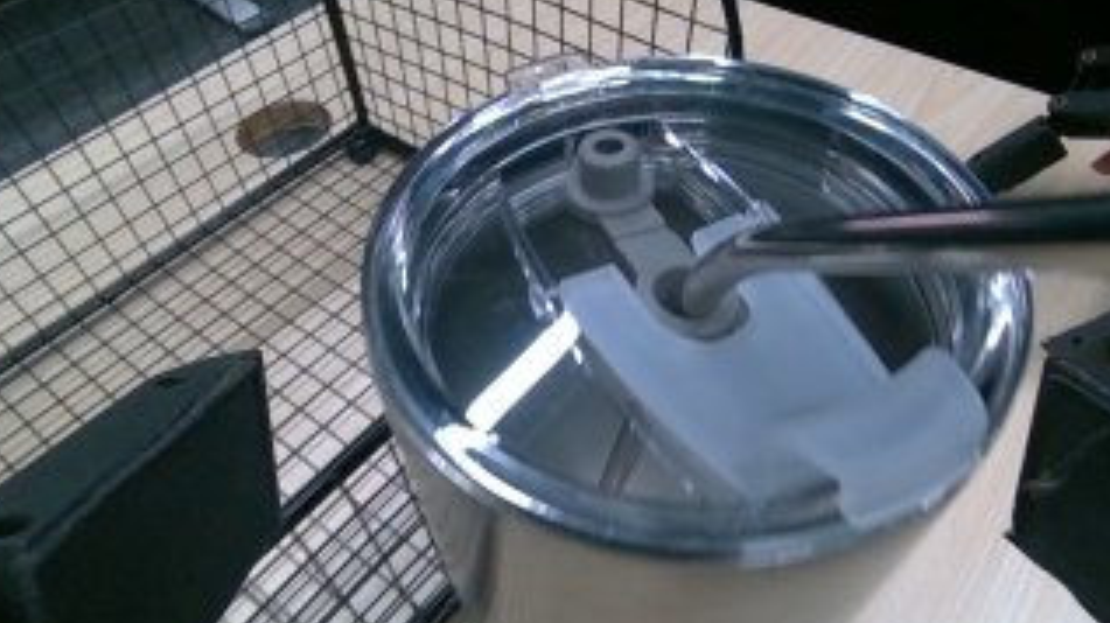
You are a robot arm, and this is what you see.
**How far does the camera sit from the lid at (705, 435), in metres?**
That's 0.089 metres.

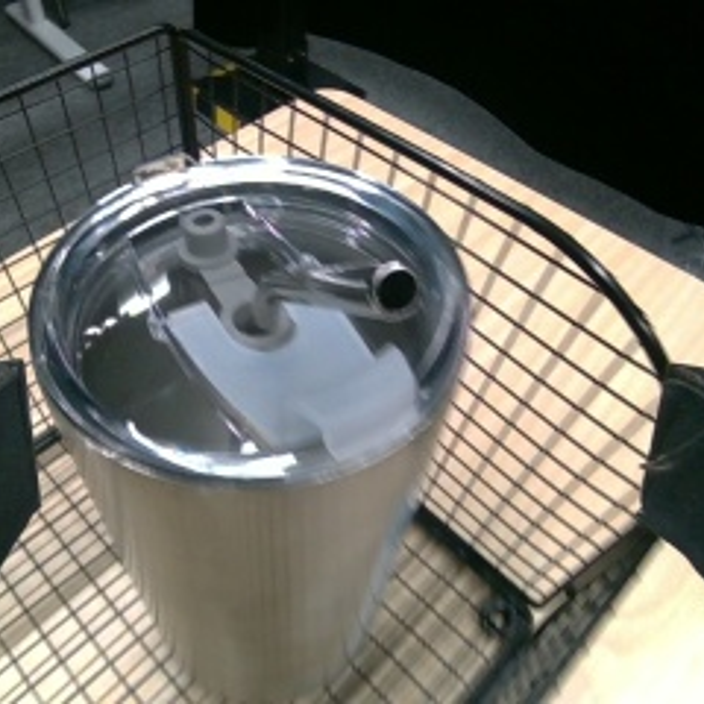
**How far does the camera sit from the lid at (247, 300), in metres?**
That's 0.126 metres.

